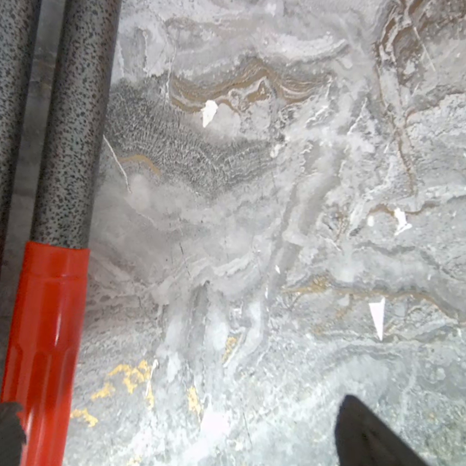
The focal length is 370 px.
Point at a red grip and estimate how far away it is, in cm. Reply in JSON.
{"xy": [51, 294], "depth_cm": 13.3}
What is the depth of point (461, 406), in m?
0.196
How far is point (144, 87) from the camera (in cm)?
17.0
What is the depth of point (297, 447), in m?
0.174
